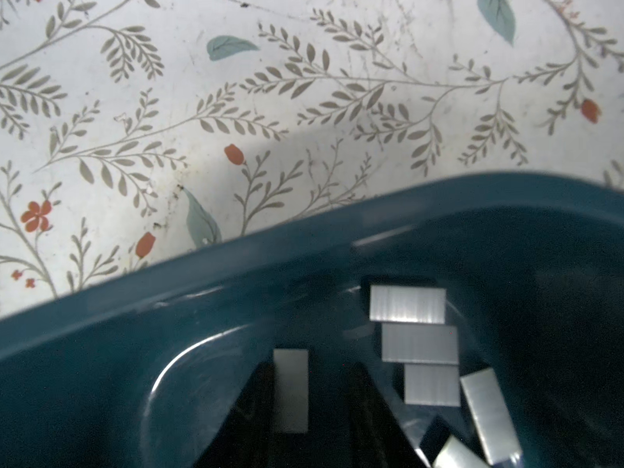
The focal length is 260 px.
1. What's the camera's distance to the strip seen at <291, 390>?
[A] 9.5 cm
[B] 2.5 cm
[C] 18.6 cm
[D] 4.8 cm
[A] 9.5 cm
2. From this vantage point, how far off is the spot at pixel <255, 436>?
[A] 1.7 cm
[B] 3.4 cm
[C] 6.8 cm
[C] 6.8 cm
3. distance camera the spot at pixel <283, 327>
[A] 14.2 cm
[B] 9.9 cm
[B] 9.9 cm
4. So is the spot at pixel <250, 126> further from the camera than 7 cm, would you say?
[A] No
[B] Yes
[B] Yes
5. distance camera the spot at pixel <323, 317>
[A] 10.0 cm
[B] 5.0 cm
[A] 10.0 cm
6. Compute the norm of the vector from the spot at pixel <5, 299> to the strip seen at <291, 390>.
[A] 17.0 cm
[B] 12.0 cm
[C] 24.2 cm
[B] 12.0 cm
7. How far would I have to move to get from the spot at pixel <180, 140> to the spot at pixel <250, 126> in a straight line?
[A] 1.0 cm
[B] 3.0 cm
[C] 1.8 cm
[B] 3.0 cm
